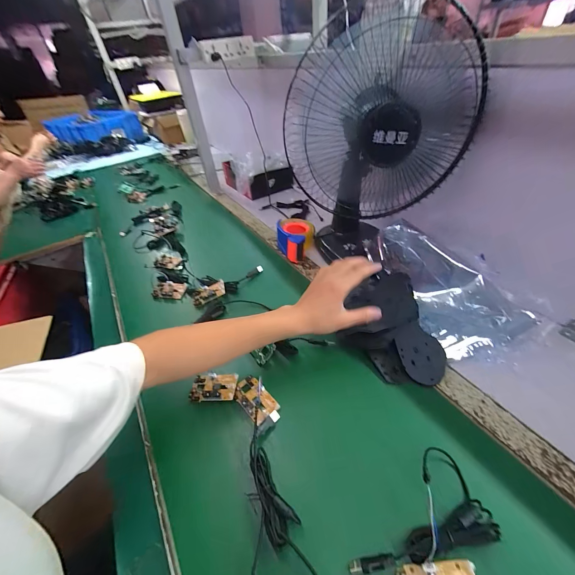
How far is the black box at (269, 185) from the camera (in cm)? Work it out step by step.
Endpoints: (249, 189), (292, 175)
True size ≈ 17.7 cm
Apparent size = √((292 − 249)² + (189 − 175)²) = 45 px
Focal length ≈ 270 px
Depth = focal length × true size ÷ apparent size = 270 × 17.7 ÷ 45 = 106.2 cm
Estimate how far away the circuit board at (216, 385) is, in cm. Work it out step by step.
Endpoints: (191, 387), (236, 386)
True size ≈ 7.5 cm
Apparent size = √((236 − 191)² + (387 − 386)²) = 45 px
Depth = focal length × true size ÷ apparent size = 270 × 7.5 ÷ 45 = 45.0 cm
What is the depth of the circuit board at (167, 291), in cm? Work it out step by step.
Endpoints: (152, 289), (186, 291)
True size ≈ 8.2 cm
Apparent size = √((186 − 152)² + (291 − 289)²) = 34 px
Depth = focal length × true size ÷ apparent size = 270 × 8.2 ÷ 34 = 65.1 cm
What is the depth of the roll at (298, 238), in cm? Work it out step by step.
Endpoints: (295, 218), (295, 263)
True size ≈ 12.3 cm
Apparent size = 263 − 218 = 45 px
Depth = focal length × true size ÷ apparent size = 270 × 12.3 ÷ 45 = 73.8 cm
